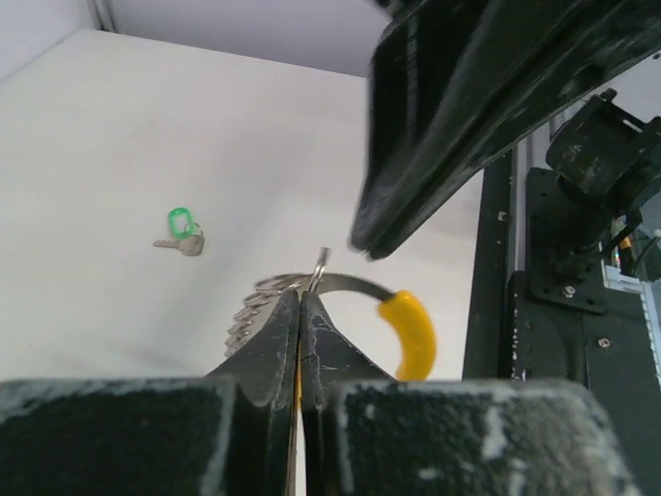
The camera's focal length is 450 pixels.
Question: From the camera's point of view, is the green key @ column 181, row 229 more than 30 centimetres away? Reply YES or NO.
Answer: YES

Question: Distance of the point at column 341, row 39 from the lens?
Answer: The point at column 341, row 39 sits 71 centimetres from the camera.

Question: how much further back is the point at column 346, row 41 compared to the point at column 470, row 465
Answer: The offset in depth of the point at column 346, row 41 relative to the point at column 470, row 465 is 68 centimetres.

Question: How far does the camera sit from the point at column 536, row 168?
Answer: Measured from the camera, the point at column 536, row 168 is 54 centimetres away.

Question: From this vantage point, how far off is the point at column 275, row 341?
Answer: Along the camera's viewing axis, the point at column 275, row 341 is 10 centimetres out.

